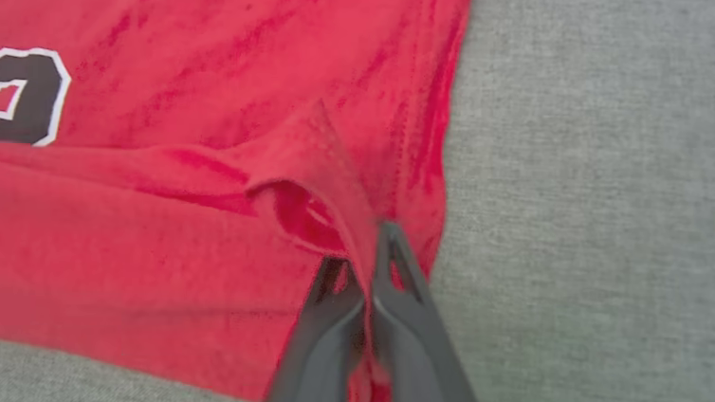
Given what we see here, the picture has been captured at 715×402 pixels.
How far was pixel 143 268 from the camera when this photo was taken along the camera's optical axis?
144 millimetres

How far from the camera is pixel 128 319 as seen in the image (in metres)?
0.144

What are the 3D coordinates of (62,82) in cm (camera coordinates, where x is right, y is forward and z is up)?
(-10.8, 16.9, 4.4)

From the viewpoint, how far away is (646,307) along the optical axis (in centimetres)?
12.6

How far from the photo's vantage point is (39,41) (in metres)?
0.177

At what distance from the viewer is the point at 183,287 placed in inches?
5.53

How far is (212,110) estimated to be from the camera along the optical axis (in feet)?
0.516

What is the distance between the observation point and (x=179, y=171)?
149 mm

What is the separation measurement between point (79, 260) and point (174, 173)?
4.2 cm

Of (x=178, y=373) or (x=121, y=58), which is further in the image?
(x=121, y=58)

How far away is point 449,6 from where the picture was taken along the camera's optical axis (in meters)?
0.157

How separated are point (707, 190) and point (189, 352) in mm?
162

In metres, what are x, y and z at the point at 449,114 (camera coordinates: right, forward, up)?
(0.029, 0.148, 0.028)

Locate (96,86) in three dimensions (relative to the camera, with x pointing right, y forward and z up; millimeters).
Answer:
(-94, 167, 41)

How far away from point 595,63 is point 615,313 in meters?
0.079

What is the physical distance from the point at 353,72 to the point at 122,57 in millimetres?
86

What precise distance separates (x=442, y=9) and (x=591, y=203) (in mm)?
79

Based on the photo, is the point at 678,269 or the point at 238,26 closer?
the point at 678,269

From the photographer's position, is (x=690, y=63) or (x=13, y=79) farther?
(x=13, y=79)

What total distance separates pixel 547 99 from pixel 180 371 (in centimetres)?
14.2

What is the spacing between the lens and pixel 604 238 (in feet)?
0.434
